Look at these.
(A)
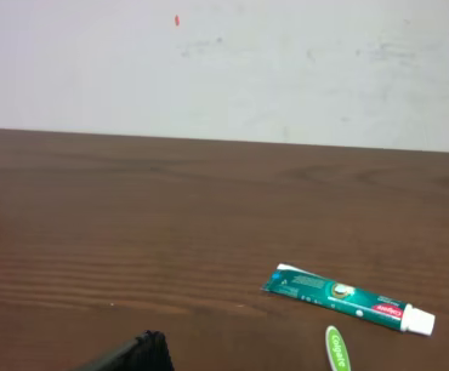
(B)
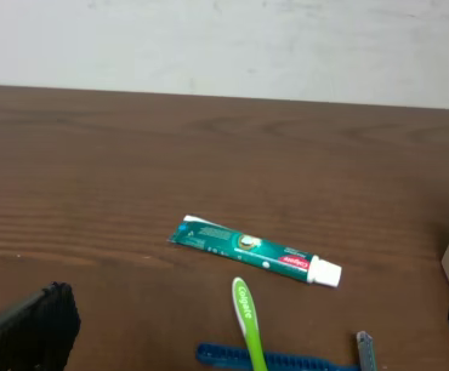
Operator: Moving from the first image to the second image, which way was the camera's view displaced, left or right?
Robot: right
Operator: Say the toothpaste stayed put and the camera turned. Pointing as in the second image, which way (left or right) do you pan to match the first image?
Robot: left
